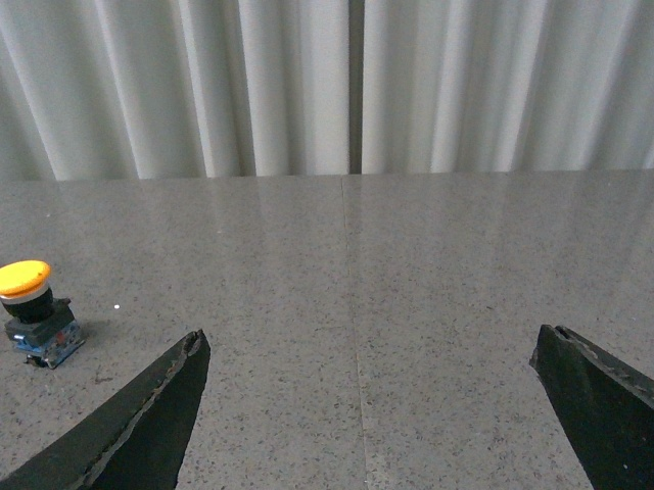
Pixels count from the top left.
Figure out whether the yellow cap @ (21, 278) lies left or right of the hand.
=> left
depth of the yellow cap @ (21, 278)
=> about 273 mm
